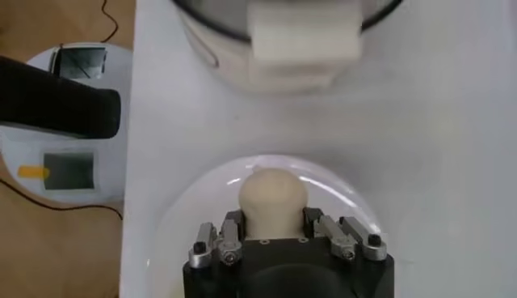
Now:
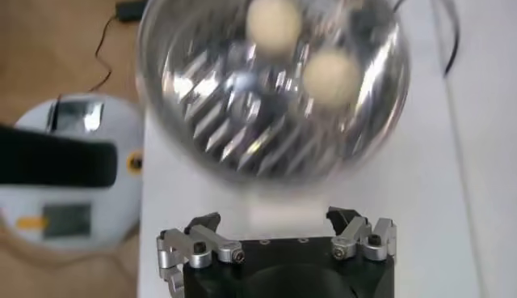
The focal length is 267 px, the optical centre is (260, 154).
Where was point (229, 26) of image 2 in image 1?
out of view
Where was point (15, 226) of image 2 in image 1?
[16, 174]
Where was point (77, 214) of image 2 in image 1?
[78, 165]
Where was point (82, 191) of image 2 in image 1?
[84, 140]
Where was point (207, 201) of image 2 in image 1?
[208, 109]
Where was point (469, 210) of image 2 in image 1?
out of view
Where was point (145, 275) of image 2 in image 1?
[132, 191]
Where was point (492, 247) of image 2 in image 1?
out of view
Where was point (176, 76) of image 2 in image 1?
out of view
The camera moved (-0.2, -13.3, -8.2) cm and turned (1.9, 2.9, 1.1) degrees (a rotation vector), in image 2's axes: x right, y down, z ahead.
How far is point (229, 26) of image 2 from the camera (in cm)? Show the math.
Match in image 1: out of view, so can't triangulate
Depth ≈ 36.6 cm
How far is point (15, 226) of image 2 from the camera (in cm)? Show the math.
Match in image 1: (16, 174)
Lens distortion: small
Without the rotation = (16, 174) rotated by (-1.9, -2.9, -1.1) degrees = (-10, 189)
Shift in y = 189 − 226 = -37 px
Pixels from centre = 189 − 154 = 35 px
Depth = (focal length × move down − pixels from centre × move ahead) ÷ shift = (267 × (-13.3) − 35 × (-8.2)) ÷ (-37) = (-3551.1 − (-287)) ÷ (-37) = -3264.1 ÷ (-37) = 88.2 cm
